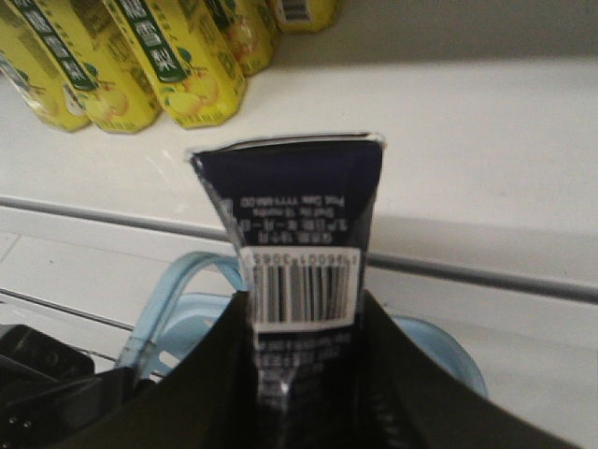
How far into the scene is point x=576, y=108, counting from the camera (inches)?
About 11.1 inches.

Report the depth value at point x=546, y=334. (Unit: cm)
I'd estimate 24.1 centimetres.

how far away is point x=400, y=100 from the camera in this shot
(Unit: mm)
332 millimetres.

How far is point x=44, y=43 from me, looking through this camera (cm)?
33.9 centimetres or so.

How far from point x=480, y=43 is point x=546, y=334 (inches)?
Looks like 8.5 inches.

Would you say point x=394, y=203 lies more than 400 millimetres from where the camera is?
no

